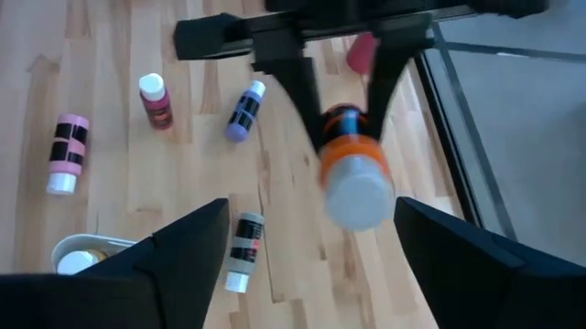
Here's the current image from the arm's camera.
> If the image were spun a whole turn in its own plane, would the small red-banded bottle at x=249, y=229 lie to the left or right of the white cap at x=61, y=182?
right
> Suppose each object is pasted where the other one was. Is the white cap at x=61, y=182 now to the right or left of the small red-banded bottle at x=249, y=229?
right
